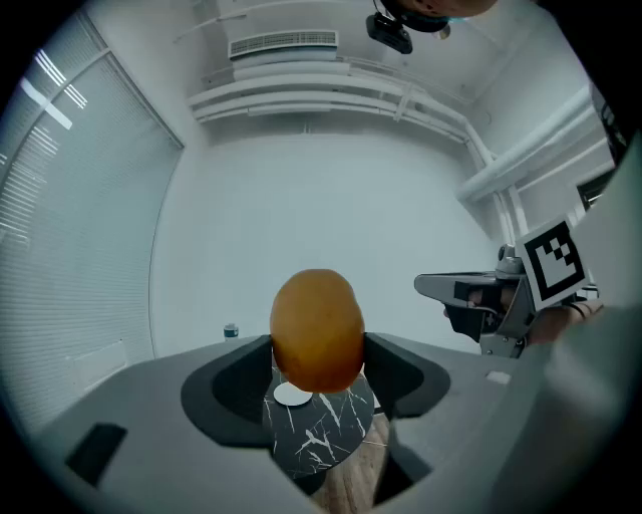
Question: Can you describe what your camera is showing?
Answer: A rounded orange-yellow object is held between two dark gripper fingers above a black marble-patterned table, with another hand-held gripper on the right in a white room.

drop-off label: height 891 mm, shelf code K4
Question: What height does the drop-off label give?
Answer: 891 mm

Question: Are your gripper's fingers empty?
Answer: No, they are holding a rounded orange-yellow object.

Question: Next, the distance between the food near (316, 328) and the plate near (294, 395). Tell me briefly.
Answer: approx 26.6 in

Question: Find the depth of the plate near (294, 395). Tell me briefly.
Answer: Roughly 19.8 in from the viewpoint.

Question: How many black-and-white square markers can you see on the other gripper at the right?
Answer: There is one square marker.

